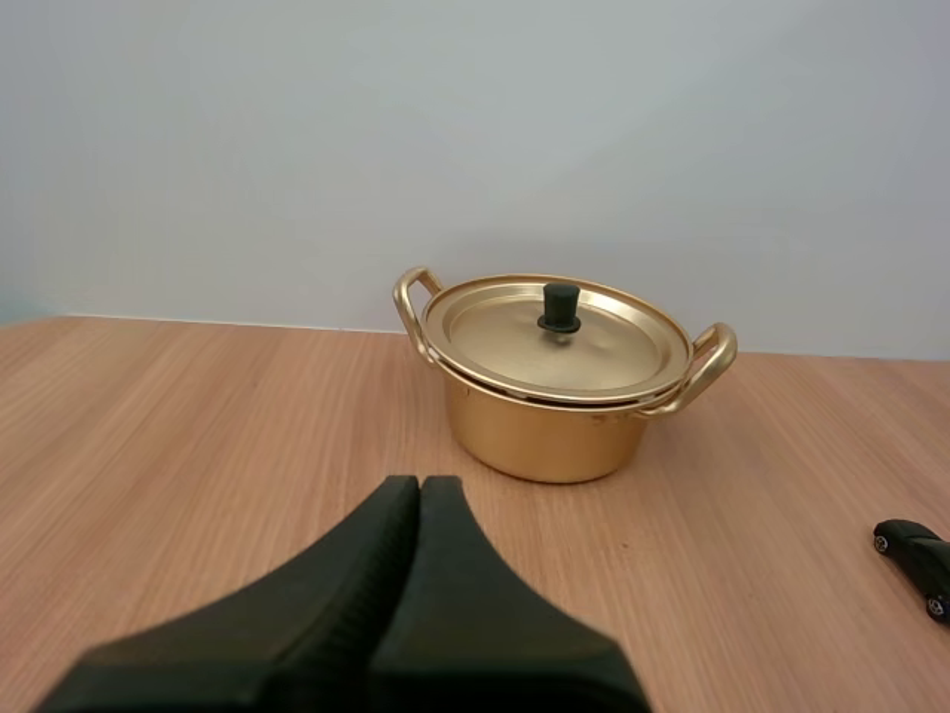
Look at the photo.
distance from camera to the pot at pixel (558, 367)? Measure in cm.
32.1 cm
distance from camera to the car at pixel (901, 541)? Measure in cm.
30.0 cm
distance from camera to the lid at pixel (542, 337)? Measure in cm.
34.6 cm
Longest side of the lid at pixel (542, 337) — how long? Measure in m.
0.161 m
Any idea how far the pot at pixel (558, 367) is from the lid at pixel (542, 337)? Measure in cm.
3.1 cm
